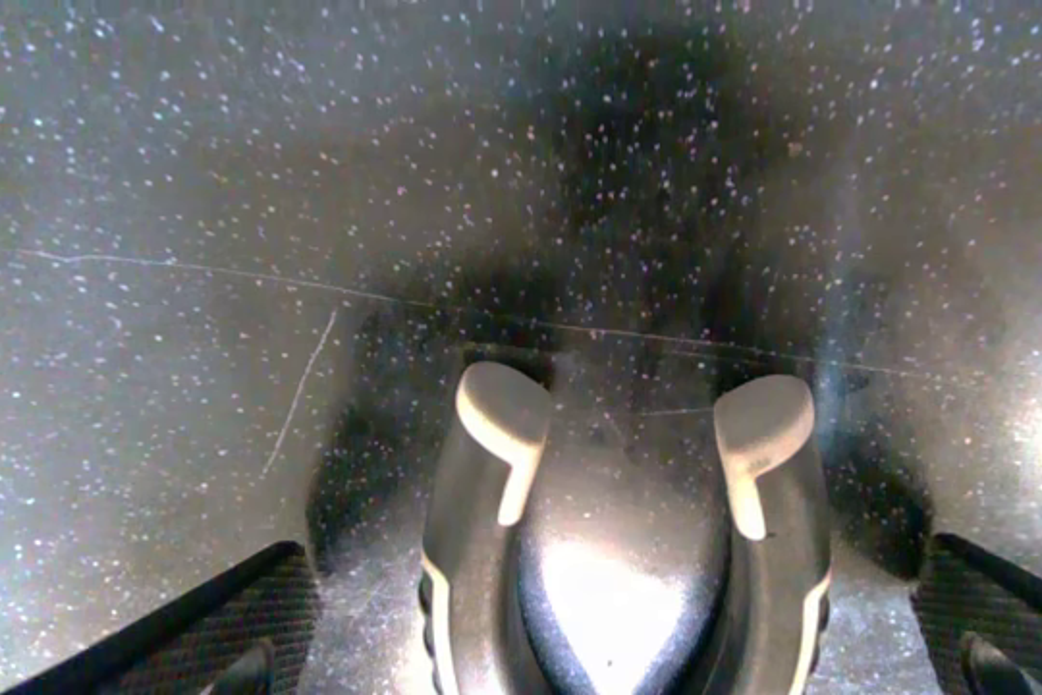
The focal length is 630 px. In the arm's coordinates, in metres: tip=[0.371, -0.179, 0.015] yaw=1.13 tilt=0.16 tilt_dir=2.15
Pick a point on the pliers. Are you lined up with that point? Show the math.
Pliers: pixel (479, 522)
Spot straight below the gripper: (601, 576)
Offset right in the picture ~ -0.015 m
Offset up in the picture ~ 0.020 m
Picture right, in the arm's axes = (cos(yaw), sin(yaw)) = (cos(1.13), sin(1.13)) = (0.427, 0.904)
Picture up, in the arm's axes = (-sin(yaw), cos(yaw)) = (-0.904, 0.427)
Move = offset right * picture right + offset up * picture up = -0.015 * (0.427, 0.904) + 0.020 * (-0.904, 0.427) = (-0.024, -0.005) m
New position = tip + move = (0.371, -0.179) + (-0.024, -0.005) = (0.347, -0.184) m
Distance to move = sqrt((-0.024)**2 + (-0.005)**2) = 0.025 m
Lined up (within 0.02 m)? 0.025 >= 0.02, so no
